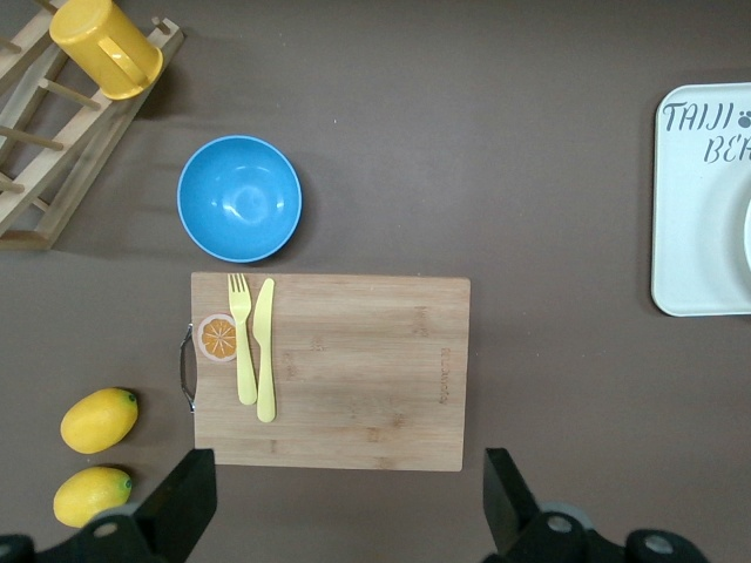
> If the hand keeps moving straight where it points, how far until the fingertips are level with the orange seen at x=217, y=345 in millimeters? A rough figure will do. Number only.
376
> Based on this wrist cam shot, is the orange seen at x=217, y=345 left of where the TCP is now? (yes/no)
yes
> How much more must the gripper move forward for its fingers to be level with the wooden cutting board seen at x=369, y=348 in millimeters? A rough figure will do. Number only.
378
